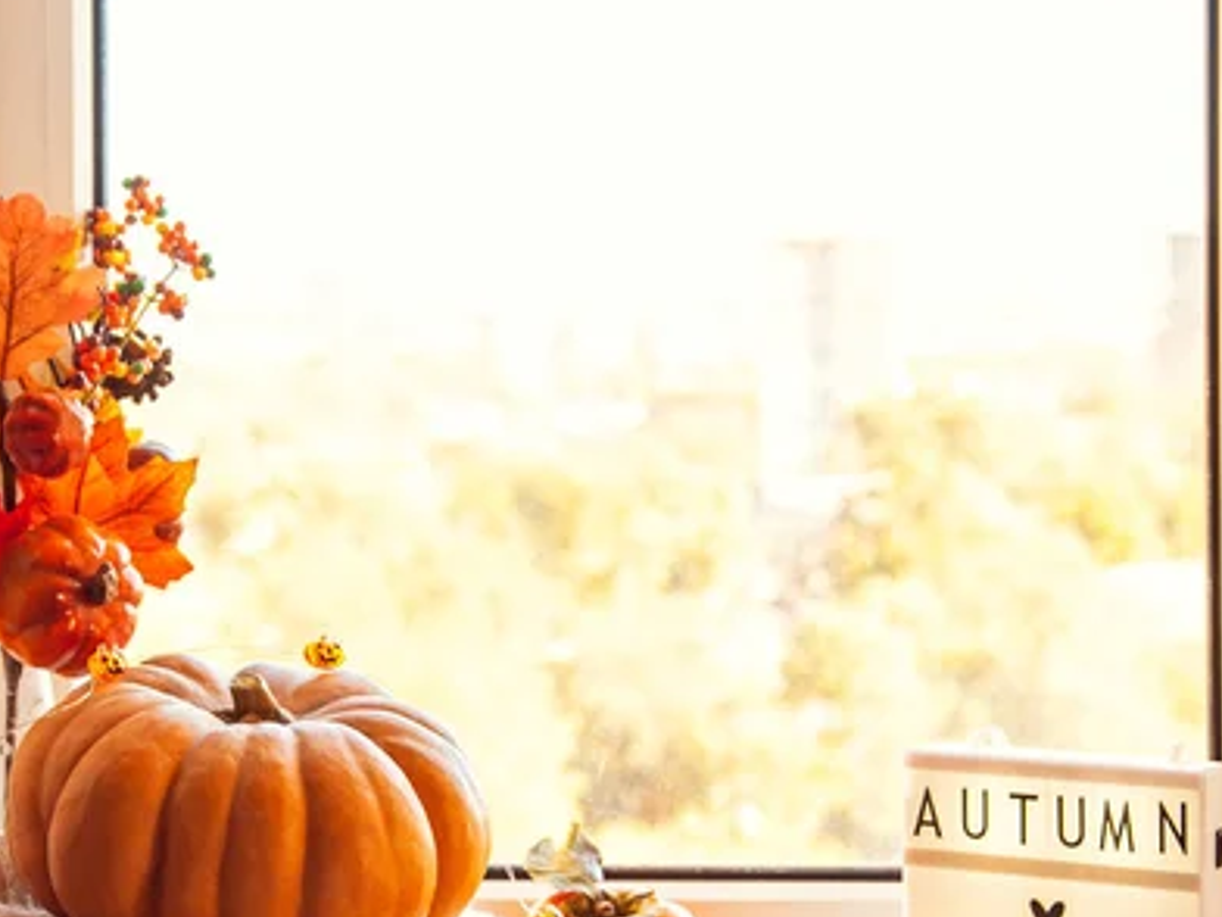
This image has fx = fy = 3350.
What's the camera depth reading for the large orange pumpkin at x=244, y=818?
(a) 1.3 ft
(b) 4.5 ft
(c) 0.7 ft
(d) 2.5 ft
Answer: b
